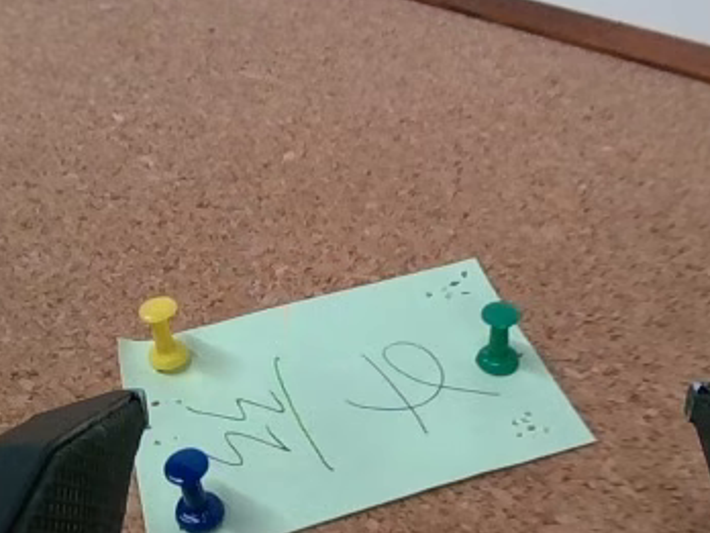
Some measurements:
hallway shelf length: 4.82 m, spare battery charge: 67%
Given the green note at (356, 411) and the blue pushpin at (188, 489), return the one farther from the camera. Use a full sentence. Comparing the blue pushpin at (188, 489) and the green note at (356, 411), the more distant object is the green note.
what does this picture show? a pale green note with pen marks on it, pinned to a cork board with three colored pushpins.
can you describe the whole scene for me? a pale green piece of paper with some pen scribbles is held on a brown cork surface by yellow, blue and green pushpins. dark gripper fingers poke in at the left and right edges, and a strip of reddish-brown wooden trim runs across the top right corner.
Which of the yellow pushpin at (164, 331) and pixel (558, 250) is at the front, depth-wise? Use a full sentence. Comparing the yellow pushpin at (164, 331) and pixel (558, 250), the smaller distance from the camera belongs to the yellow pushpin at (164, 331).
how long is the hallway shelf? the hallway shelf is 4.82 m long.
